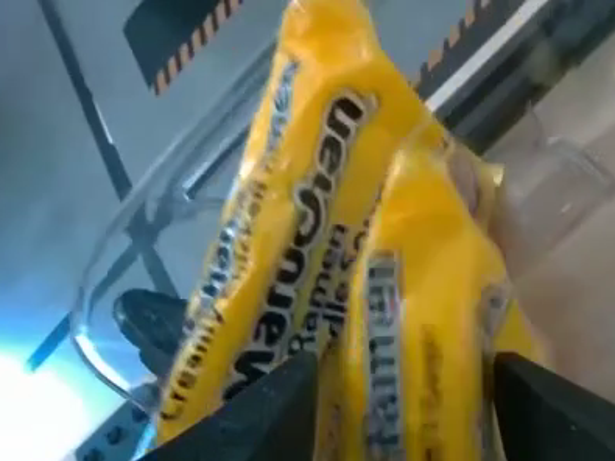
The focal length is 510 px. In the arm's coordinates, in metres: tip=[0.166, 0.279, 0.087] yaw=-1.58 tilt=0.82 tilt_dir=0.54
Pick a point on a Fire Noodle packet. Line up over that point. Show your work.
Fire Noodle packet: pixel (341, 111)
Going straight down, the gripper lands at: (407, 372)
Error right in the image ≈ -0.010 m
Error up in the image ≈ 0.062 m
Image right, in the arm's axes = (cos(yaw), sin(yaw)) = (cos(-1.58), sin(-1.58)) = (-0.009, -1.000)
Image up, in the arm's axes = (-sin(yaw), cos(yaw)) = (1.000, -0.009)
Move = error right × image right + error up × image up = -0.010 × (-0.009, -1.000) + 0.062 × (1.000, -0.009) = (0.062, 0.009) m
New position = tip + move = (0.166, 0.279) + (0.062, 0.009) = (0.228, 0.288) m
Distance to move = √(0.062² + 0.009²) = 0.063 m
Lined up before moving (within 0.02 m)? 0.063 ≥ 0.02, so no
